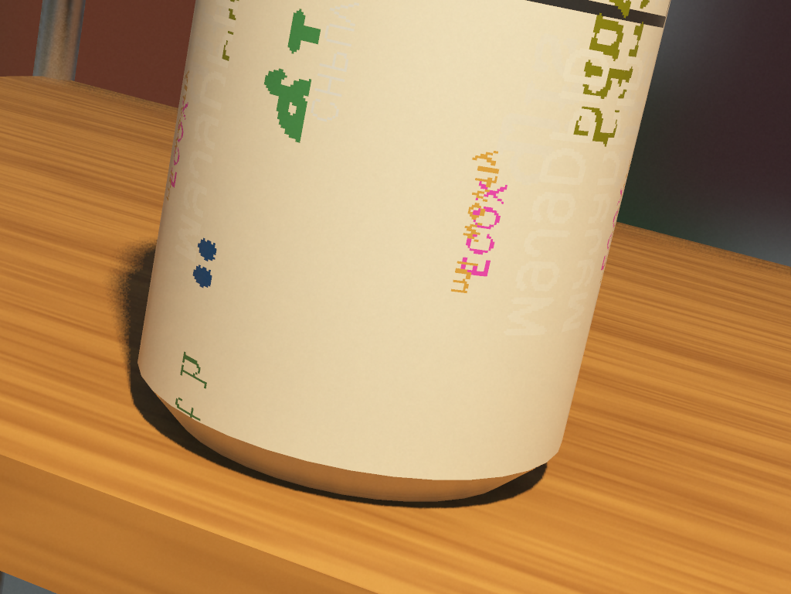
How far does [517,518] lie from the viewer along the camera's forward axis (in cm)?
18.2

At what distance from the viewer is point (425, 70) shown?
158 mm

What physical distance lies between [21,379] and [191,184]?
44mm

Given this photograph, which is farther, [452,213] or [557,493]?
[557,493]

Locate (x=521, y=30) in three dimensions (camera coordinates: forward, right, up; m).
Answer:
(0.158, 0.015, 0.032)

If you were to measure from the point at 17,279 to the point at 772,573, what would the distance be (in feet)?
0.469

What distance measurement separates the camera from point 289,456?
0.171 m

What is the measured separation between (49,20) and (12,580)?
6.525ft

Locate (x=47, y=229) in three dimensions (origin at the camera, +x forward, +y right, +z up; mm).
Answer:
(284, -75, 15)

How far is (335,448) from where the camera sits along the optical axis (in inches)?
6.67

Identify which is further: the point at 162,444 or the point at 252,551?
the point at 162,444

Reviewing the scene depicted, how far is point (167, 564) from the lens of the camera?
16.2 centimetres

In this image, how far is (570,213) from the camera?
0.561ft

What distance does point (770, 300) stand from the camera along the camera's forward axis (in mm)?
372

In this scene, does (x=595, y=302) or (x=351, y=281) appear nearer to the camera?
(x=351, y=281)

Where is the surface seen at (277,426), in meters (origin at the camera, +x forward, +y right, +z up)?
(0.170, -0.015, -0.017)

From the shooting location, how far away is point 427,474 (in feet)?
0.565

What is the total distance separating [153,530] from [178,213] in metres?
0.044

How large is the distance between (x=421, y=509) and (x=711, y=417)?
0.090 meters

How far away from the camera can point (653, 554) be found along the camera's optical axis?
0.179 metres
